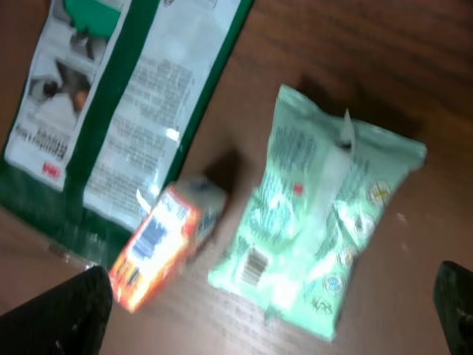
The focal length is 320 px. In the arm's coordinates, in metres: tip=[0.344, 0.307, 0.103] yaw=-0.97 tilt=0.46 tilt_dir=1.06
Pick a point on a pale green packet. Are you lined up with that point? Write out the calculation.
Pale green packet: pixel (319, 227)
Spot straight below the gripper: (301, 236)
Error right in the picture: about 0.010 m
Error up in the picture: about 0.006 m
Picture right, in the arm's axes = (cos(yaw), sin(yaw)) = (cos(-0.97), sin(-0.97)) = (0.565, -0.825)
Picture up, in the arm's axes = (-sin(yaw), cos(yaw)) = (0.825, 0.565)
Move = error right * picture right + error up * picture up = 0.010 * (0.565, -0.825) + 0.006 * (0.825, 0.565) = (0.011, -0.005) m
Goal = tip + move = (0.344, 0.307) + (0.011, -0.005) = (0.355, 0.302) m
Distance to move = sqrt(0.011^2 + (-0.005)^2) = 0.012 m
Lined up (within 0.02 m)? 0.012 < 0.02, so yes
